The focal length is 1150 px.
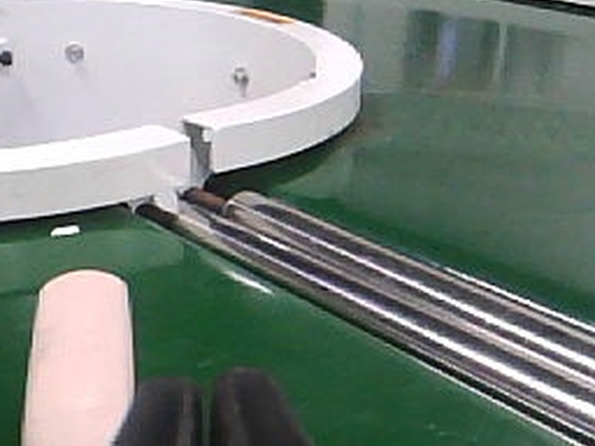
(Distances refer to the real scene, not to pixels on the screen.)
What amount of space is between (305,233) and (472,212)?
4.67 inches

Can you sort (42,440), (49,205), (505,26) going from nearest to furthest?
(42,440) → (49,205) → (505,26)

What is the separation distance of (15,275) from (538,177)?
1.252 feet

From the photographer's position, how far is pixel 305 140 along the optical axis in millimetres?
814

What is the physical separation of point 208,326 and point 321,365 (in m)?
0.07

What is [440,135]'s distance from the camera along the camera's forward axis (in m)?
0.90

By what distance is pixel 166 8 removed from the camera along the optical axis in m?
1.16

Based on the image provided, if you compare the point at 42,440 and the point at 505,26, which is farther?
the point at 505,26

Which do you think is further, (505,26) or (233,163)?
(505,26)

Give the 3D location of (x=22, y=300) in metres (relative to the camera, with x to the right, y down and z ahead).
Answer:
(-0.141, 0.040, 0.581)

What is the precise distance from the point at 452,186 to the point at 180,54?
1.470ft

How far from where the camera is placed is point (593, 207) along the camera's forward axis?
76.2 centimetres

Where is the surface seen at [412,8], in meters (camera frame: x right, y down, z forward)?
(0.139, -0.262, 1.398)

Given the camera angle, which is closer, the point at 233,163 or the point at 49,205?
the point at 49,205

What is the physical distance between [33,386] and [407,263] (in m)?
0.30

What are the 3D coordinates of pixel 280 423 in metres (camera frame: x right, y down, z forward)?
(-0.002, 0.018, 0.104)

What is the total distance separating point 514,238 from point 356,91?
0.757 ft

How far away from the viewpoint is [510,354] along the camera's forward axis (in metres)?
0.56

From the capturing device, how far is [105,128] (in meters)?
1.18

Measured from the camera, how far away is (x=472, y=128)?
921mm

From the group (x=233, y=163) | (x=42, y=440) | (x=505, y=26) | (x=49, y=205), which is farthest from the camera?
(x=505, y=26)

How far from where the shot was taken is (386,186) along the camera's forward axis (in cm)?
78.3

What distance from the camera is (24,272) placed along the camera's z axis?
0.61 metres
